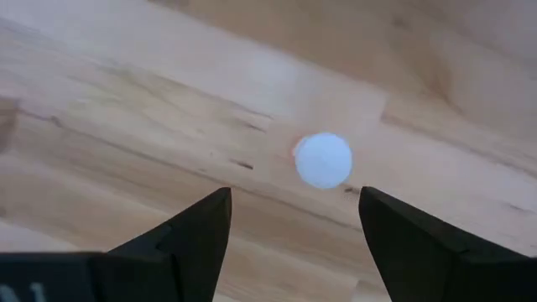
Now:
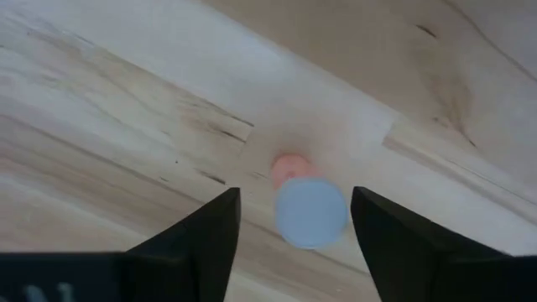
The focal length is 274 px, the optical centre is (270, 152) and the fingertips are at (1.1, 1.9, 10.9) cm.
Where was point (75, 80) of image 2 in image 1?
[133, 100]
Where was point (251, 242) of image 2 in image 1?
[281, 218]
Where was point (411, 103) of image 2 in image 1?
[398, 83]
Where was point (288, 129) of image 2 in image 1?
[300, 118]
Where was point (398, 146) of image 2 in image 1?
[392, 120]
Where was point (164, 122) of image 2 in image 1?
[201, 123]
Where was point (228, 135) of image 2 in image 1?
[252, 128]
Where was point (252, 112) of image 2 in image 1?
[270, 108]
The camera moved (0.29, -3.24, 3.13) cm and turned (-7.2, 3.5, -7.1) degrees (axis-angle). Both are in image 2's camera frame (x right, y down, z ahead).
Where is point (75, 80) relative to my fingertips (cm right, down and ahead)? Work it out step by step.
Match in image 1: (133, 100)
Lens distortion: small
Corrected for the turn = (133, 100) rotated by (7.2, -3.5, 7.1) degrees = (116, 42)
Disparity in x = 116 - 75 = 41 px
Pixels from centre = 116 - 270 = -154 px
Depth = (focal length · move right - pixels from centre · move ahead) / disparity = (274 · 0.29 - (-154) · 3.13) / 41 = (79.46 - (-482.02)) / 41 = 561.48 / 41 = 13.7 cm
Right of the camera ≈ -9.9 cm
Down from the camera ≈ -3.6 cm
Offset = (right, down, depth) - fingertips = (-9.9, -3.6, 13.7) - (1.1, 1.9, 10.9) = (-11.0, -5.5, 2.8) cm
Is that point where the fingertips would close? no
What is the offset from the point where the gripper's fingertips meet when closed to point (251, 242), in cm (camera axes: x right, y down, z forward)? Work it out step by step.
Match in image 1: (281, 218)
Lens distortion: small
Corrected for the turn = (281, 218) rotated by (7.2, -3.5, 7.1) degrees = (258, 182)
Disparity in y = 182 - 242 = -60 px
Pixels from centre = 182 - 152 = 30 px
Depth = (focal length · move down - pixels from centre · move ahead) / disparity = (274 · (-3.24) - 30 · 3.13) / (-60) = (-887.76 - 93.9) / (-60) = -981.66 / (-60) = 16.4 cm
Right of the camera = (x - centre x) · depth / focal length = (251 - 270) · 16.4 / 274 = -1.1 cm
Down from the camera = (y - centre y) · depth / focal length = (242 - 152) · 16.4 / 274 = 5.4 cm
Offset = (right, down, depth) - fingertips = (-1.1, 5.4, 16.4) - (1.1, 1.9, 10.9) = (-2.2, 3.5, 5.5) cm
Is that point where the fingertips would close? no
